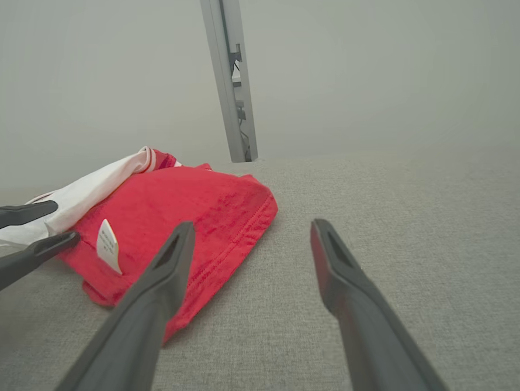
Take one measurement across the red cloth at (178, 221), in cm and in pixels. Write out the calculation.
Real span ≈ 13.1 cm
Opposite edges: (104, 304), (221, 174)
Span in the image = √((221 - 104)² + (304 - 174)²) = 175 px
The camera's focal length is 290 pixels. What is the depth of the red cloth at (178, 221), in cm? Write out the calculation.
Depth = focal length · real span / span in the image = 290 · 13.1 / 175 = 21.7 cm
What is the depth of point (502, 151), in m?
0.353
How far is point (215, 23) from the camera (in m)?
0.577
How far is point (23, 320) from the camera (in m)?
0.215
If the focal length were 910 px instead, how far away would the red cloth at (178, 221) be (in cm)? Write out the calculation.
Depth = focal length · real span / span in the image = 910 · 13.1 / 175 = 68.1 cm
